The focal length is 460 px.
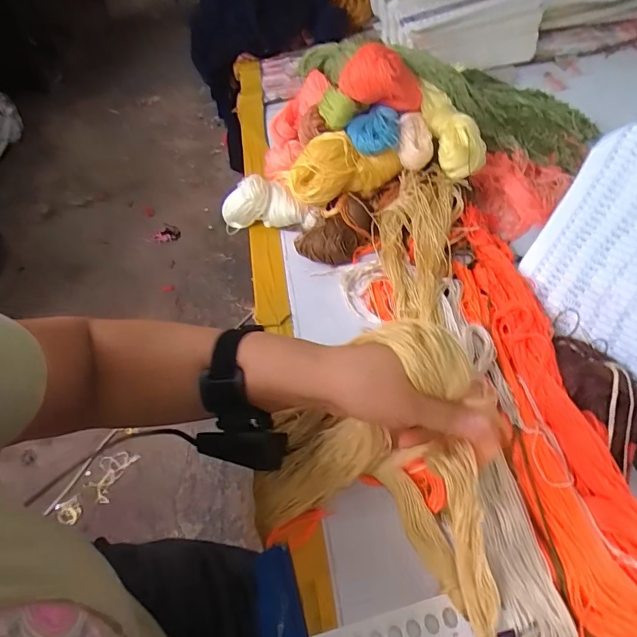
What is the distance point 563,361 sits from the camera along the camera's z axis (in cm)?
41.3

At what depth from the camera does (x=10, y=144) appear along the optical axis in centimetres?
221.8

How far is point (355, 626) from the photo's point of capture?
0.320m

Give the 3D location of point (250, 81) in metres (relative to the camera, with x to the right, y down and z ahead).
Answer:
(-0.130, -0.450, 0.866)

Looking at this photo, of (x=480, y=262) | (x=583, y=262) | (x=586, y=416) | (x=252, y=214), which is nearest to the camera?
(x=586, y=416)

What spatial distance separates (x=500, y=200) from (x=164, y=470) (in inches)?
35.55

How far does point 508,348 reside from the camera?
1.430 feet

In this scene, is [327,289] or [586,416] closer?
[586,416]

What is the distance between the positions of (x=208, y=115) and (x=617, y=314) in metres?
2.024

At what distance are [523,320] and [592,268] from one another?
3.28 inches

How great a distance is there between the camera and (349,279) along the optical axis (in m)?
0.530

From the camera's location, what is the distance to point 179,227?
5.379 ft

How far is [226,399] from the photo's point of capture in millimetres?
353

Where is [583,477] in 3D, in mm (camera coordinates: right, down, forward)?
(205, 123, 353)

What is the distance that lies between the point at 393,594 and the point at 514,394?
193 millimetres

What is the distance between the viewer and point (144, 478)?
1062 mm

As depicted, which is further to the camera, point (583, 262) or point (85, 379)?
point (583, 262)

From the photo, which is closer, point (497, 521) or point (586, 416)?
point (497, 521)

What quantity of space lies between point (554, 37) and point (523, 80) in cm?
14.9

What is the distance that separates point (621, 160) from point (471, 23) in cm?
50.1

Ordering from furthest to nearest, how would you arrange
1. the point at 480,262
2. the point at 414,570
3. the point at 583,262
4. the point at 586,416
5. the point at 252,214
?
the point at 252,214 > the point at 480,262 > the point at 583,262 > the point at 586,416 > the point at 414,570

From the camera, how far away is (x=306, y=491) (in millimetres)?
358

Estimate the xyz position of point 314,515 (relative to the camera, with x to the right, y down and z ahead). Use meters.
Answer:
(-0.003, 0.156, 0.362)
